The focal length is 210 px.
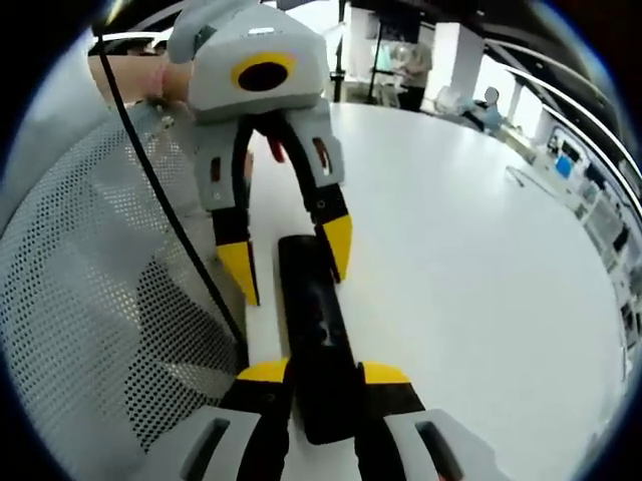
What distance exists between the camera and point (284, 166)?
262mm

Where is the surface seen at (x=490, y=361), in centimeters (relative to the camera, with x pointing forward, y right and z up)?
(11.9, 13.9, -8.5)

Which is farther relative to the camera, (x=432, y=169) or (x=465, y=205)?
(x=432, y=169)

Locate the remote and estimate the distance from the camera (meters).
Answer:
(316, 310), 0.127 meters

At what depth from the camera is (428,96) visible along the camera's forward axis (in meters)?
2.268

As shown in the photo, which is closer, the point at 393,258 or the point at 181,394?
the point at 181,394

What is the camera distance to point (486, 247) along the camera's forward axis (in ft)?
0.642

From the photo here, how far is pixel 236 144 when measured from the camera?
11.0cm

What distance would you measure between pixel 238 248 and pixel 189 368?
4.06 inches

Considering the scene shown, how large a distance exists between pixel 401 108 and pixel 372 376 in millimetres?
2577

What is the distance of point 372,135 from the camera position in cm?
36.7

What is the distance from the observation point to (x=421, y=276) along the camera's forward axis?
169 millimetres

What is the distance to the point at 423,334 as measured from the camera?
0.138 m

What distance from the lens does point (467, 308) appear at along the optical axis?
15.0 centimetres

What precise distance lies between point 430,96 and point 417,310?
371.9cm

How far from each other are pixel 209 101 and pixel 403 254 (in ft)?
0.615

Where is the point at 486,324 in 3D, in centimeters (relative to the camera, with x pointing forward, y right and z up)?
(14.0, 14.5, -5.8)
